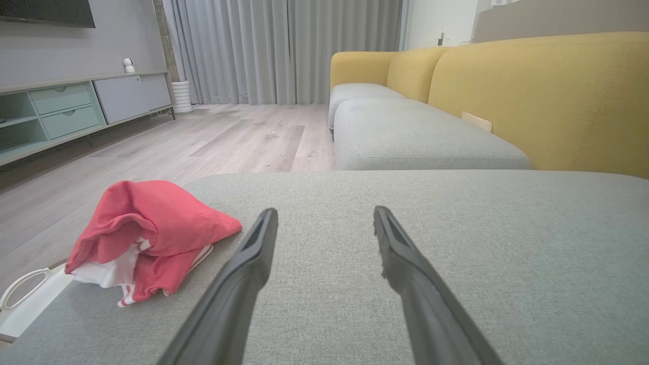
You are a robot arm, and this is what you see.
**Question:** Depth to the spot at (499, 217), please. [cm]
**Answer:** The depth is 33.5 centimeters.

**Question:** Is the camera closer to the spot at (202, 62) than to the spot at (429, 118)? (yes/no)
**Answer:** no

**Question:** Please report the distance between the lens and the spot at (58, 212). [cm]
**Answer:** I'd estimate 106.3 centimeters.

**Question:** What distance separates the spot at (125, 107) from the camera, in cm?
**Answer:** I'd estimate 202.3 centimeters.

**Question:** Please compare the spot at (139, 31) and the spot at (367, 229) and say which is nearer to the camera.
**Answer:** The spot at (367, 229) is nearer.

